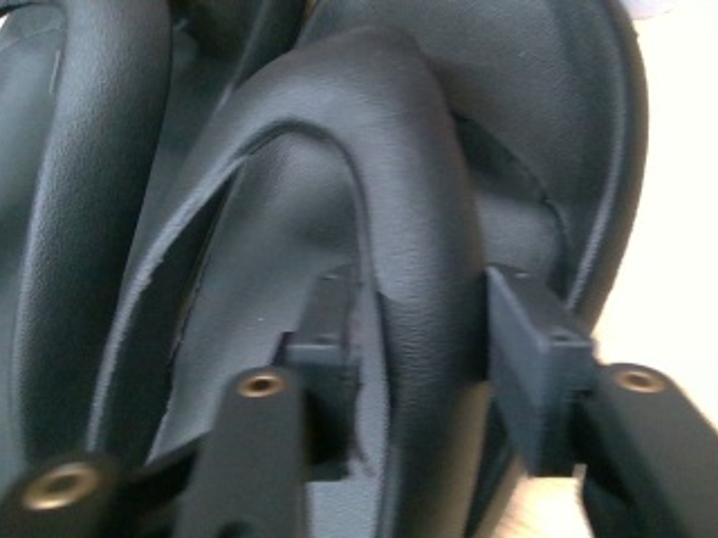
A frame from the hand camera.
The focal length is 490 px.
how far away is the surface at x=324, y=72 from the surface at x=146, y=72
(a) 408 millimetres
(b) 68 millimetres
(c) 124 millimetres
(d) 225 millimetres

b

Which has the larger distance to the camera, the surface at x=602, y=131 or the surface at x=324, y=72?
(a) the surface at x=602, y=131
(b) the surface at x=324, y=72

a

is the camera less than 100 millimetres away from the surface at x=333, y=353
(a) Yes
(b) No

a

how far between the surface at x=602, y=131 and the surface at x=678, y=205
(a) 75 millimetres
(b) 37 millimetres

b

